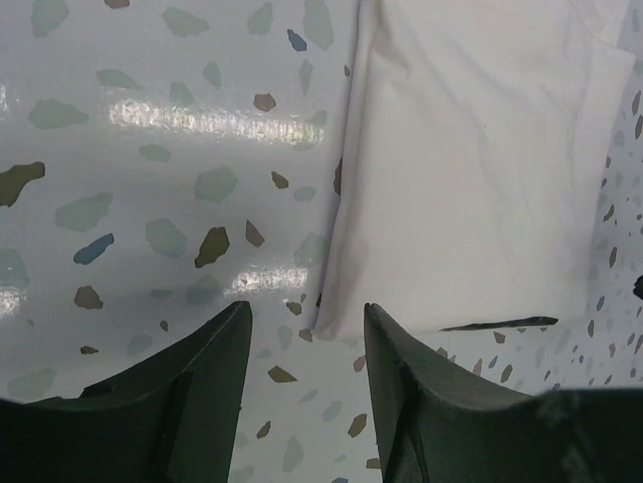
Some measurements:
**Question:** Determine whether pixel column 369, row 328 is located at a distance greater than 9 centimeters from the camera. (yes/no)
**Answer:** Yes.

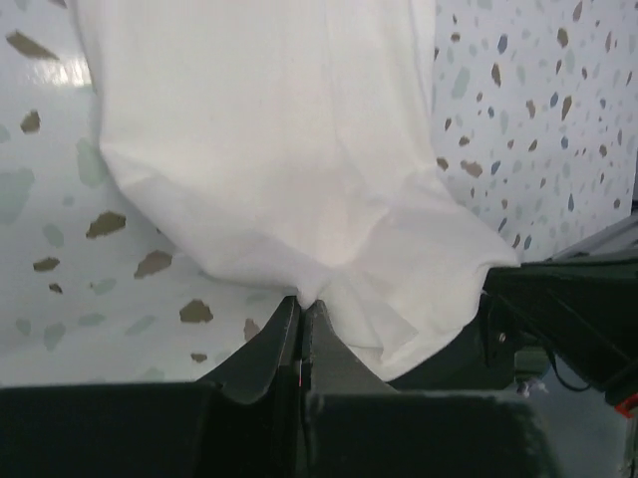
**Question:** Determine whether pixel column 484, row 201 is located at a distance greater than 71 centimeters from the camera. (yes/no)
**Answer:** No.

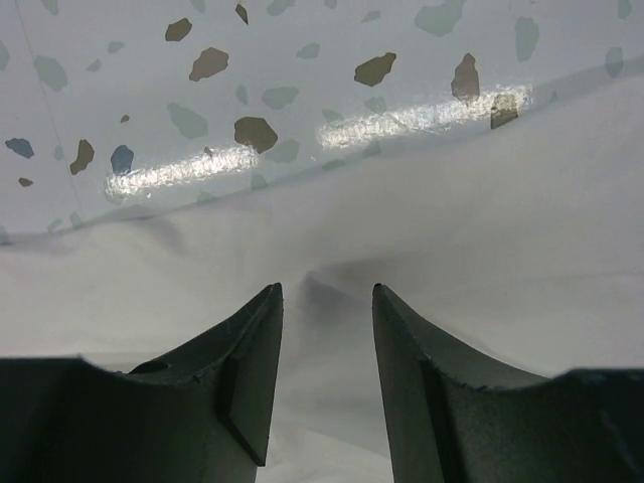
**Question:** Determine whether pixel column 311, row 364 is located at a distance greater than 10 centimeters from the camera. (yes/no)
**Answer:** Yes.

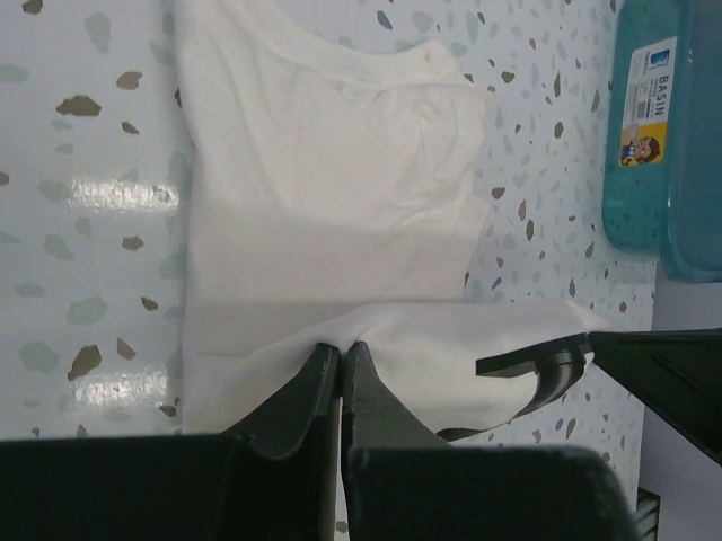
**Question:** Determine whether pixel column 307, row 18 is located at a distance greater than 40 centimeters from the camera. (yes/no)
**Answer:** No.

